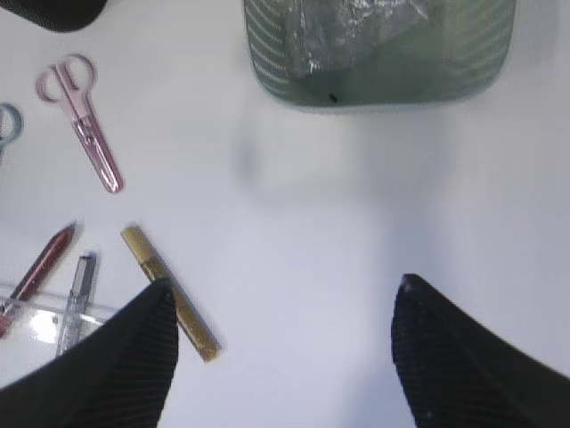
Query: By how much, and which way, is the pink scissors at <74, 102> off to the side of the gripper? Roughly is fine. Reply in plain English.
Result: In the left-right direction, the pink scissors at <74, 102> are displaced from the claw by 7 inches to the left.
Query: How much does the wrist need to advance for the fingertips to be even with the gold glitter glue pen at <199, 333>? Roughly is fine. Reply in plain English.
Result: The along-axis distance from the fingertips to the gold glitter glue pen at <199, 333> works out to 7 inches.
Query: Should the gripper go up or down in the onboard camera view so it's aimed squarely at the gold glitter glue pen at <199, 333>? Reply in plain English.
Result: In the gripper's camera frame, the direction toward the gold glitter glue pen at <199, 333> is down.
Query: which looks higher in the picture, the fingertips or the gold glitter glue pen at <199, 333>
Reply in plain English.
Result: In the picture, the fingertips appear higher than the gold glitter glue pen at <199, 333>.
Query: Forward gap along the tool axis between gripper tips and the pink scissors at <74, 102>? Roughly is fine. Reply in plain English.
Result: To be level with the pink scissors at <74, 102>, the gripper must still advance 11 inches.
